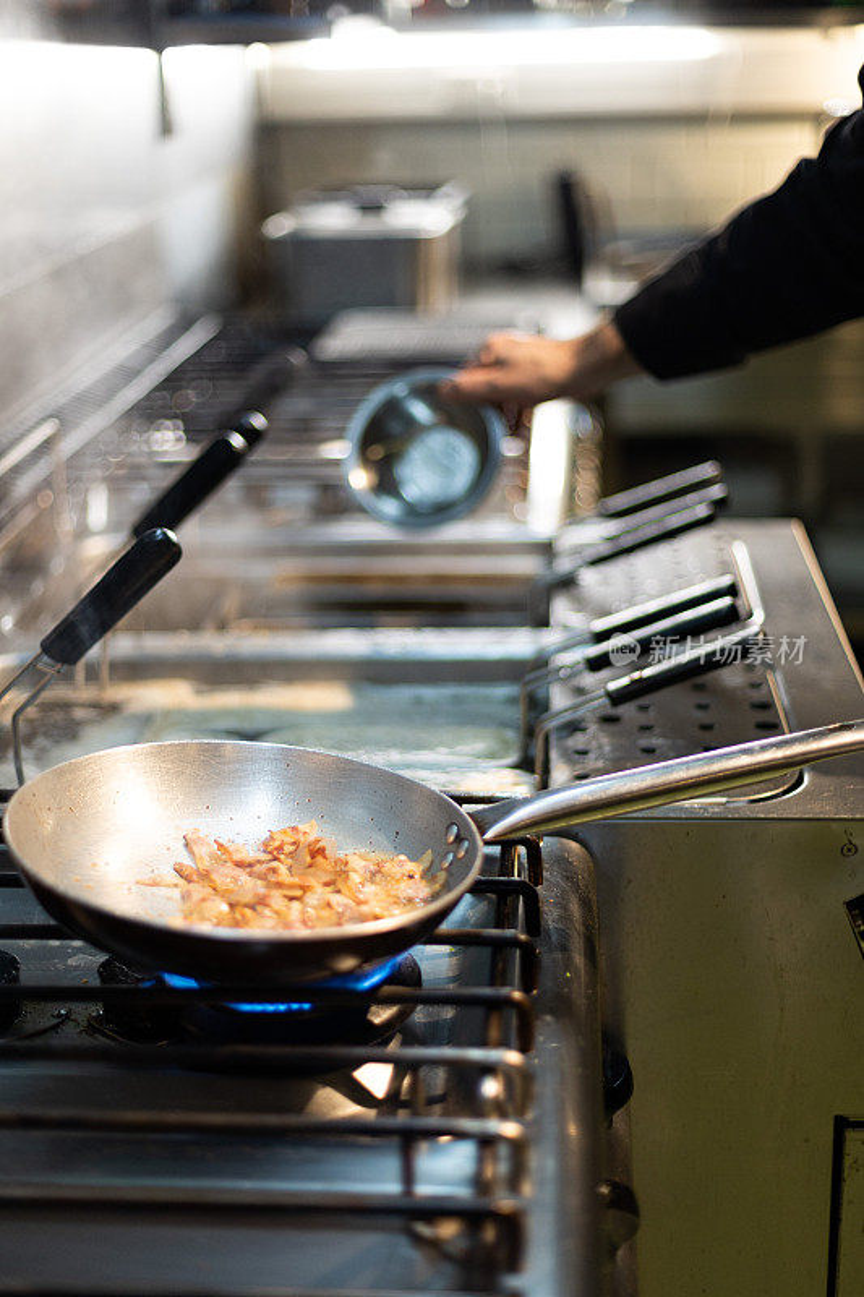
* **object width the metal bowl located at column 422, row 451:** 0.15 meters
